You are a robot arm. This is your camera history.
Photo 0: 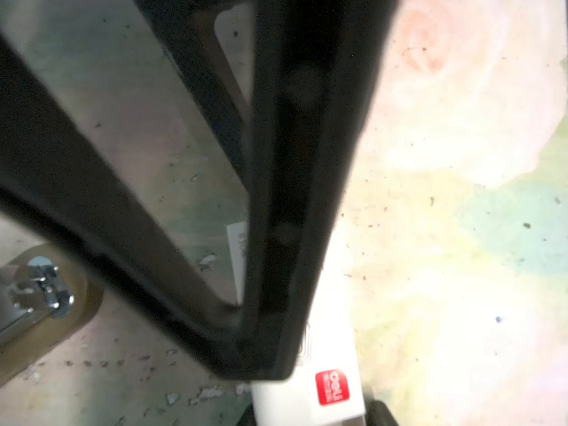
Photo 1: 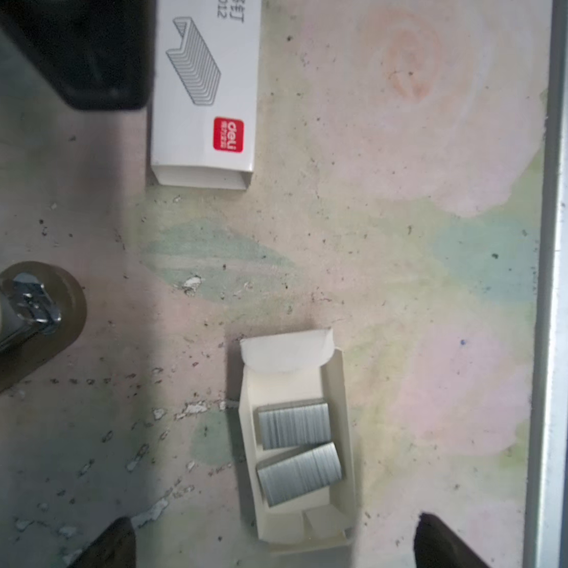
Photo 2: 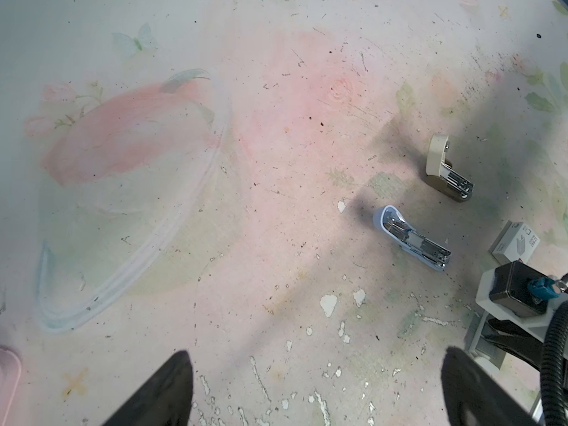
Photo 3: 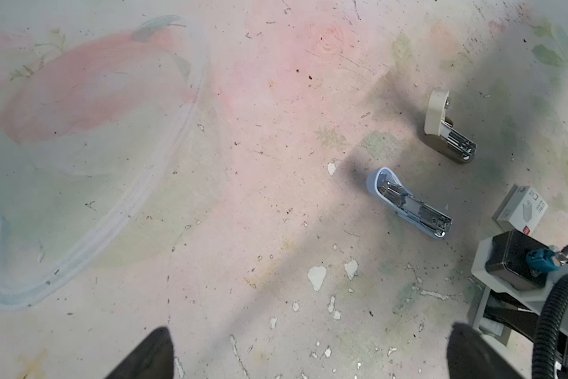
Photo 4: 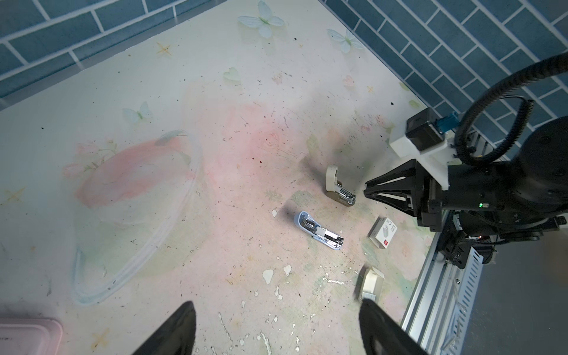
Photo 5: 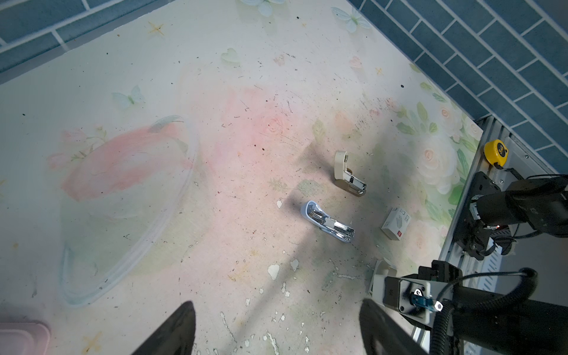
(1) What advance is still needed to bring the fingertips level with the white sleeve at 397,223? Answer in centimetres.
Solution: 24.1 cm
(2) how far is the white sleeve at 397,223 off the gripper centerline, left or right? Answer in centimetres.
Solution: Right 22.6 cm
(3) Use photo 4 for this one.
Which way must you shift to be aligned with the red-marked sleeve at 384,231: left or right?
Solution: Right
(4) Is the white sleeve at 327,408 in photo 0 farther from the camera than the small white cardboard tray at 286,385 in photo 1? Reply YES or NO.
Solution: NO
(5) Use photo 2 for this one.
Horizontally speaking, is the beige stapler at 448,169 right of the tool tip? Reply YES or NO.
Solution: YES
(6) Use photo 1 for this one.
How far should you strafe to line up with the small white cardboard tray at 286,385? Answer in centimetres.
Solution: Right 0.6 cm
